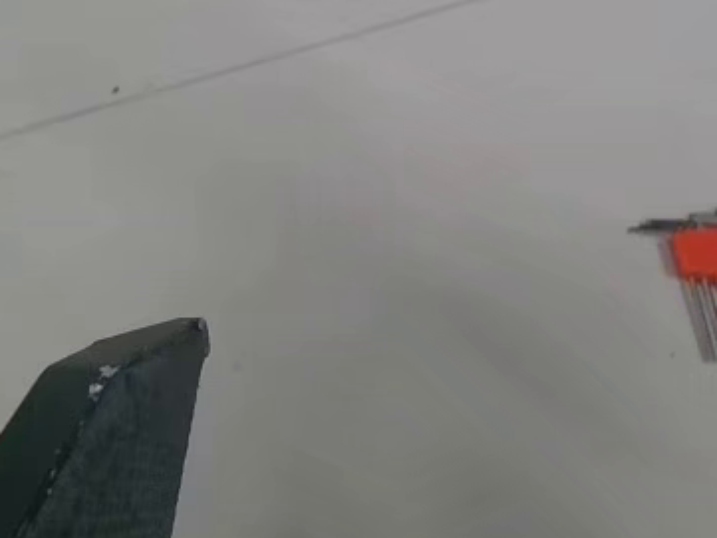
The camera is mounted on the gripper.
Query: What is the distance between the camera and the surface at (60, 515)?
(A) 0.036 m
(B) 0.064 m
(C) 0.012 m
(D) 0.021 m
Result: (B)
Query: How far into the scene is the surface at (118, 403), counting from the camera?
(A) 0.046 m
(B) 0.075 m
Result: (B)
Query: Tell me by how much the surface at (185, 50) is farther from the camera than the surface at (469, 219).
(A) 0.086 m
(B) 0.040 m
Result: (B)
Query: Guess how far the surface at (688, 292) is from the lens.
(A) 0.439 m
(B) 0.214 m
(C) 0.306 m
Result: (B)
